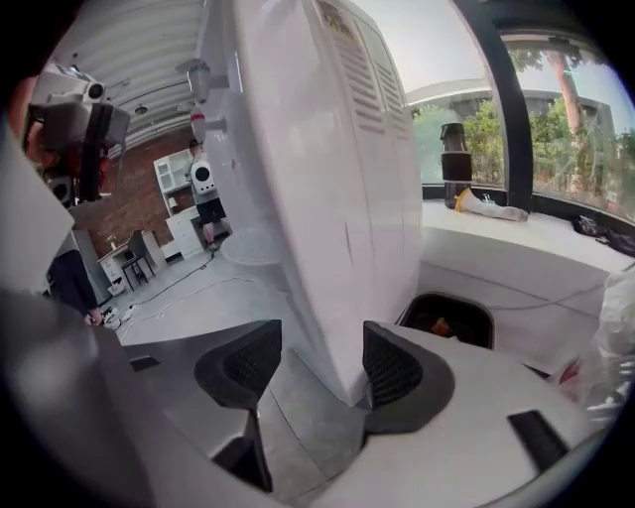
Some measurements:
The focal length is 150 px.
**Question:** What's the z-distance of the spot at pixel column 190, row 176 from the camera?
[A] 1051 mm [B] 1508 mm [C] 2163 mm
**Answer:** [B] 1508 mm

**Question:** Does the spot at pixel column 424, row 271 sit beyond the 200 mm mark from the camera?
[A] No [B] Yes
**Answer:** [B] Yes

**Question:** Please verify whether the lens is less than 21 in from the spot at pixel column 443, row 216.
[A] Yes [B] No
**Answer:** [A] Yes

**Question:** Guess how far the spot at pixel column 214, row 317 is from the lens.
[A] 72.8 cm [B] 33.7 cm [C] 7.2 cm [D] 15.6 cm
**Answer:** [A] 72.8 cm

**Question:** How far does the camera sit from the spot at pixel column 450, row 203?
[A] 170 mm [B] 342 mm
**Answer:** [B] 342 mm

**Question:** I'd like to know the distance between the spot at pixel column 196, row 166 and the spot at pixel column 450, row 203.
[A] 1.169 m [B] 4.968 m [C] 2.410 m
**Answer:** [C] 2.410 m

